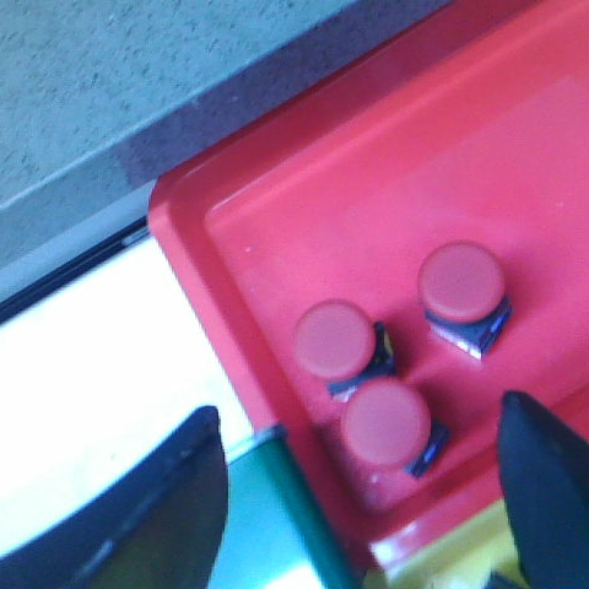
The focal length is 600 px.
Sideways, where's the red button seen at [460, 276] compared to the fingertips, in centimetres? right 4 centimetres
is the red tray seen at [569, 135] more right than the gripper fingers yep
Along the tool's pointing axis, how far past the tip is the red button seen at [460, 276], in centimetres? 15 centimetres
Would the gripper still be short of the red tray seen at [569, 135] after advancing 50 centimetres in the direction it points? nope
